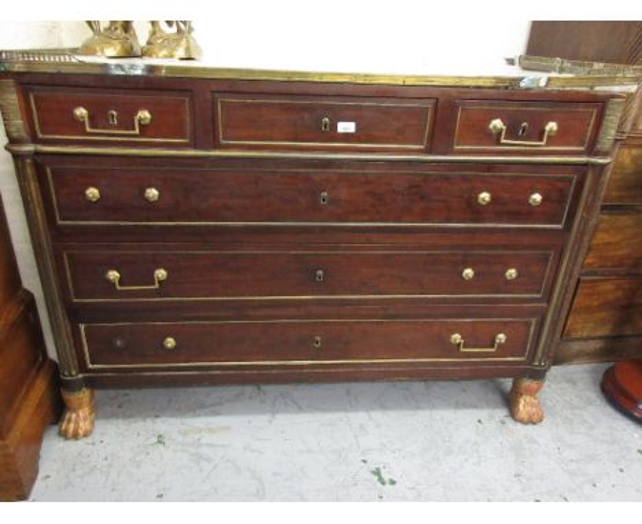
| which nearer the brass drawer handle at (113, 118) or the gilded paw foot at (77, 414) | the brass drawer handle |
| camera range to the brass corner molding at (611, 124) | 141 centimeters |
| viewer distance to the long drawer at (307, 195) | 144 centimeters |
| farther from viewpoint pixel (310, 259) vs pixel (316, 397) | pixel (316, 397) |
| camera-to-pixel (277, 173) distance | 141 centimeters |
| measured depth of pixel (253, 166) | 140 centimeters |
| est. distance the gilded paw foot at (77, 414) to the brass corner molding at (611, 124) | 140 centimeters |
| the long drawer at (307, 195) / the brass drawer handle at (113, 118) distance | 42 centimeters |
